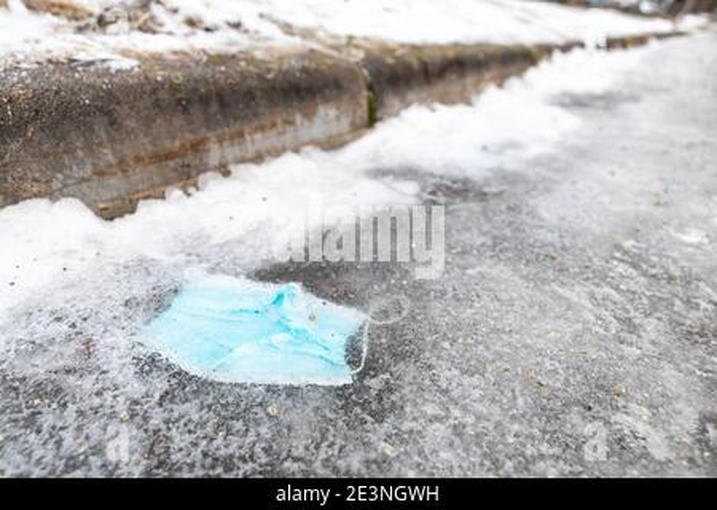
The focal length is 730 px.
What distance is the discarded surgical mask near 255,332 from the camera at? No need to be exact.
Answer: Approx. 56cm
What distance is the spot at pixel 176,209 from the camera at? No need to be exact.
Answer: Approx. 71cm
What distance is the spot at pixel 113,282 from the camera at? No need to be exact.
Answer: Approx. 60cm
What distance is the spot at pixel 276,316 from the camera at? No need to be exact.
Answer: Approx. 58cm
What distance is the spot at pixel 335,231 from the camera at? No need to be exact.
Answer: Approx. 72cm
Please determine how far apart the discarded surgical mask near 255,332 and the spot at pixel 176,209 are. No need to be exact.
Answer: Approx. 21cm
